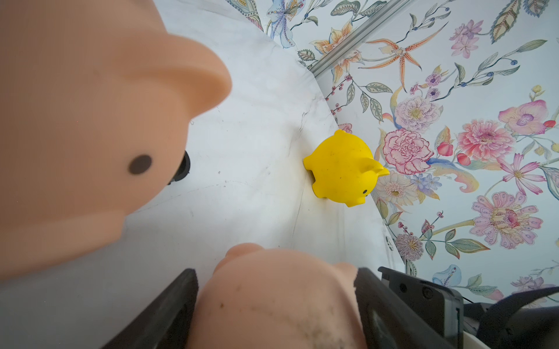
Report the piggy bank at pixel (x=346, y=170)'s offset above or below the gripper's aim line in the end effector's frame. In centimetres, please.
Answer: down by 4.5 centimetres
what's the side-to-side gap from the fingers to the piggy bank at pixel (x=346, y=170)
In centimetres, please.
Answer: right by 10.5 centimetres
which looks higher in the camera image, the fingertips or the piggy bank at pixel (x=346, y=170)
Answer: the piggy bank at pixel (x=346, y=170)
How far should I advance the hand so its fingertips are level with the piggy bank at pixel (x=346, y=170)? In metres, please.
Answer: approximately 0.201 metres
